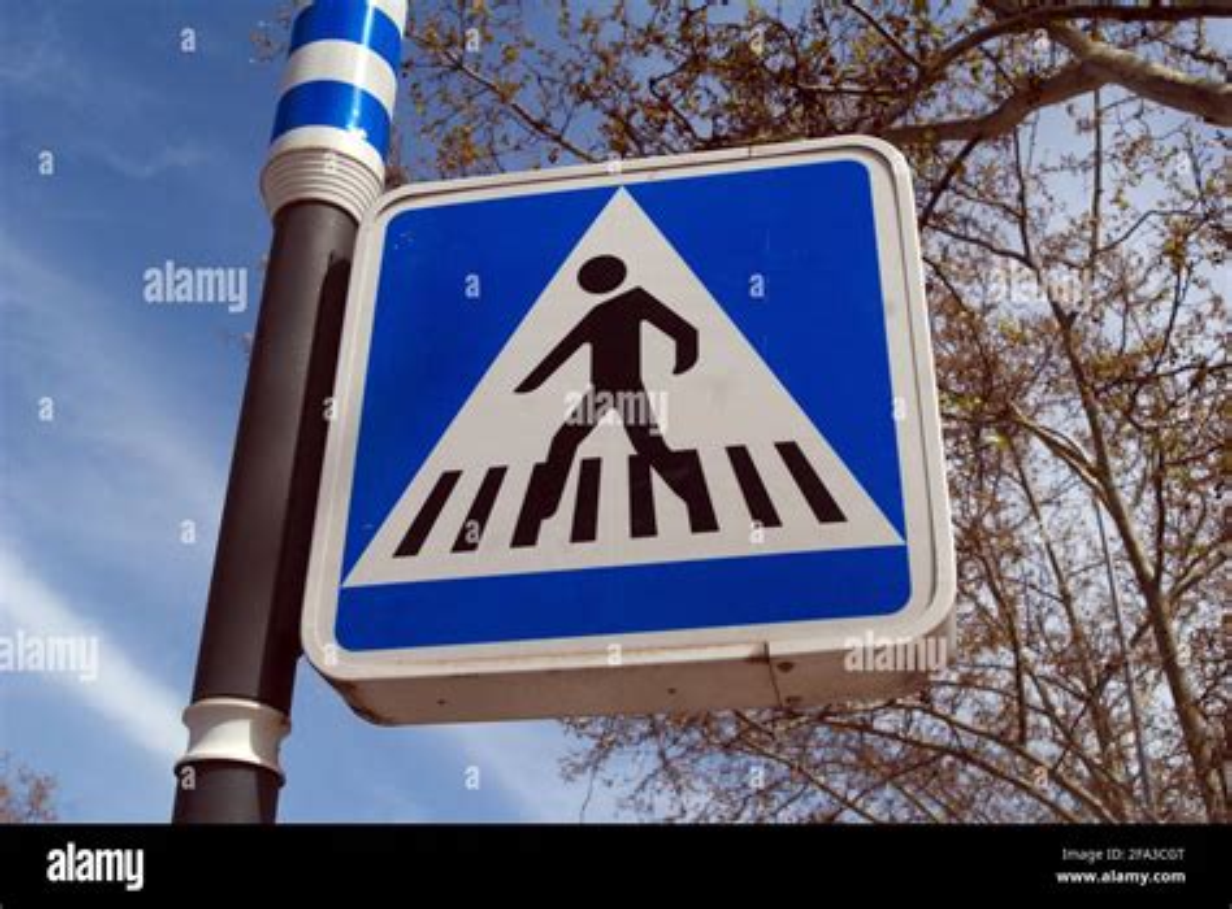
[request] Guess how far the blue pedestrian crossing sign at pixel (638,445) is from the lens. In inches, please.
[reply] 74.2 in
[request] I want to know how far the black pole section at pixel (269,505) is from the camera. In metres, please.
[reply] 1.891 m
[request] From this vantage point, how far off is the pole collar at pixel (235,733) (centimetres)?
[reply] 174.8 cm
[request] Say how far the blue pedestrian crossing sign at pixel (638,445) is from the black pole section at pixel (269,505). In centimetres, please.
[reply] 38.3 cm
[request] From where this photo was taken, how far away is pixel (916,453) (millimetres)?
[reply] 1838 mm
